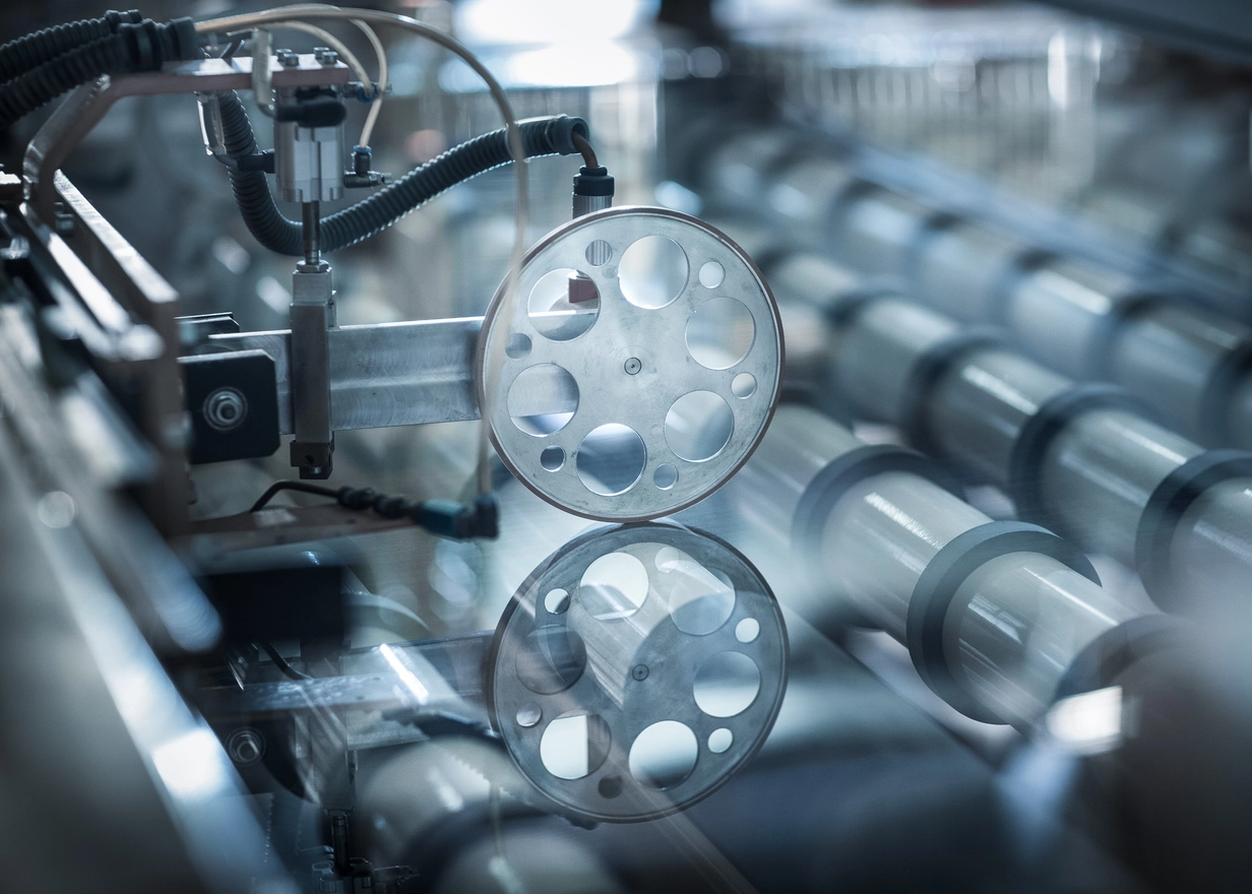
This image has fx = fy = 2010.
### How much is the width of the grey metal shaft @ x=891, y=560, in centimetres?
7.3 centimetres

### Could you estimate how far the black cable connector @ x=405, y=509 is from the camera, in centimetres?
93.7 centimetres

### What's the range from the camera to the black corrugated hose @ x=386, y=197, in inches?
40.0 inches

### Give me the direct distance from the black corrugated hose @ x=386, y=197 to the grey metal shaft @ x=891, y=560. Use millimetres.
312 millimetres

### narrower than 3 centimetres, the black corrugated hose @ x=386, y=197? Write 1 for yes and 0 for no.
1

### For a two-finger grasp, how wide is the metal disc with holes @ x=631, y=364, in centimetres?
15.0 centimetres

